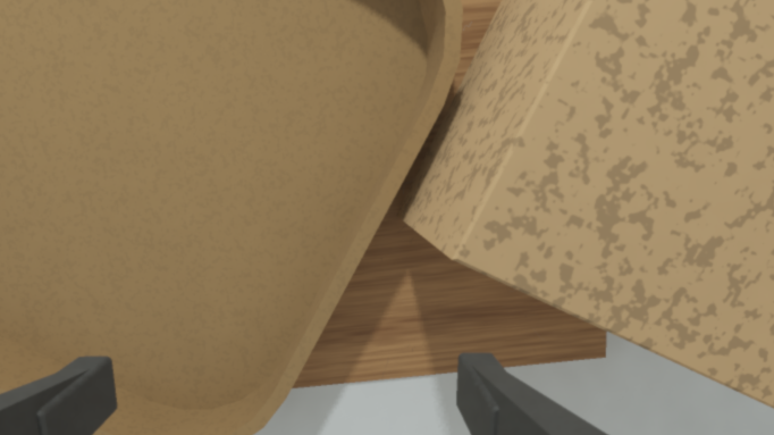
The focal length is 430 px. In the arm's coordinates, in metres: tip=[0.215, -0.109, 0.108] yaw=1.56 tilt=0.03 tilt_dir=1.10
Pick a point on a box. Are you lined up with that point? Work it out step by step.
Box: at (651, 172)
Where the gripper would land: (309, 274)
Error right in the picture ≈ 0.087 m
Error up in the picture ≈ 0.048 m
Picture right, in the arm's axes = (cos(yaw), sin(yaw)) = (cos(1.56), sin(1.56)) = (0.011, 1.000)
Picture up, in the arm's axes = (-sin(yaw), cos(yaw)) = (-1.000, 0.011)
Move = error right × picture right + error up × picture up = 0.087 × (0.011, 1.000) + 0.048 × (-1.000, 0.011) = (-0.047, 0.088) m
Target = tip + move = (0.215, -0.109) + (-0.047, 0.088) = (0.168, -0.021) m
Distance to move = √((-0.047)² + 0.088²) = 0.100 m
Lined up (within 0.02 m)? 0.100 ≥ 0.02, so no
